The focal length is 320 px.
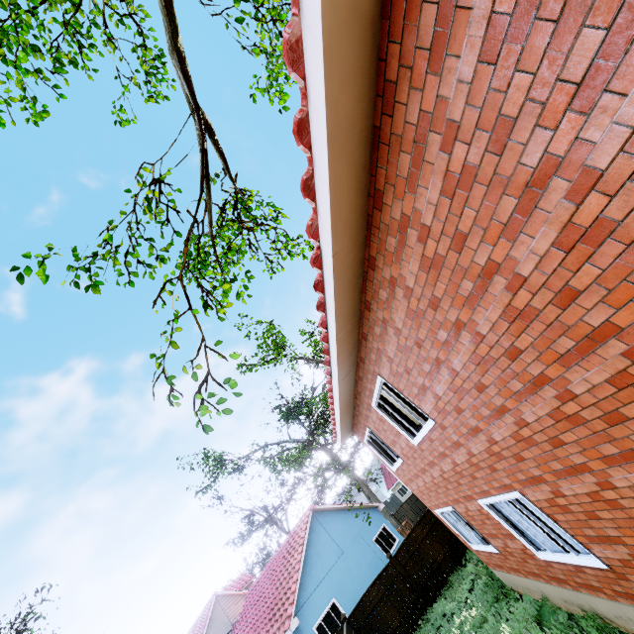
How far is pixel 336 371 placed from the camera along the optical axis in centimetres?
664

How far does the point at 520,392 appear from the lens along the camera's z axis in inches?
148

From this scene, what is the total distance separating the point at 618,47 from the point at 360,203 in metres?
2.22

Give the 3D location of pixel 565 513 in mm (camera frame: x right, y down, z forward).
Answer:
(3666, 2905, 4684)

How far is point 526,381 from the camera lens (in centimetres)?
358

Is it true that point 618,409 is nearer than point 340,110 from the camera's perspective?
No

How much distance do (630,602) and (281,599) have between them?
17.7 metres

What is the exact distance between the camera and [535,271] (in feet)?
8.84

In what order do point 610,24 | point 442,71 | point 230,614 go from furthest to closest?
point 230,614, point 442,71, point 610,24

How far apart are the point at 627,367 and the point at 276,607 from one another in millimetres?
21753

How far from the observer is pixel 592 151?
6.36ft

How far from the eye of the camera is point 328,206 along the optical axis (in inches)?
127

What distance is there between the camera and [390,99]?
8.84ft

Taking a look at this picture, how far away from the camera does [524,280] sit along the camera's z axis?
282 cm

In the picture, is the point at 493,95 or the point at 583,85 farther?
the point at 493,95

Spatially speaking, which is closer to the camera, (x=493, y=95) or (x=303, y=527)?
(x=493, y=95)

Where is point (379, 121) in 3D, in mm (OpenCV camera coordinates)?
(576, -1790, 2900)

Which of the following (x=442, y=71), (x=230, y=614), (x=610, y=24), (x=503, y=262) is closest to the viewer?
(x=610, y=24)

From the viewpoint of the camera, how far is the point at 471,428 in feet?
17.0

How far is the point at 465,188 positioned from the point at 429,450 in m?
6.27

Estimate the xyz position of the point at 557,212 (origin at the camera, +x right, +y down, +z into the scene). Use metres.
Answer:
(1.74, -0.76, 2.29)

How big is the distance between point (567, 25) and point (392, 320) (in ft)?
11.8

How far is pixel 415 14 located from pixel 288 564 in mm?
23800
